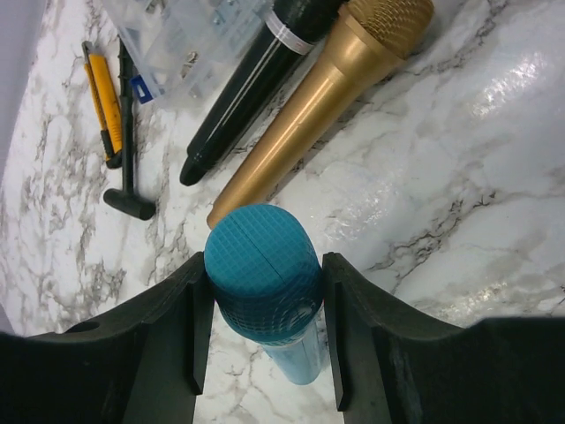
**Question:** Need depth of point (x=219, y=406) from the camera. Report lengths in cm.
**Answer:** 40.6 cm

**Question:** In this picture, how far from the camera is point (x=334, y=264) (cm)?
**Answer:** 12.2 cm

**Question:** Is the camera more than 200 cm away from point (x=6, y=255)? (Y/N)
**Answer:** N

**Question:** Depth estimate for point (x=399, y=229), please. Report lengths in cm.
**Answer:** 24.3 cm

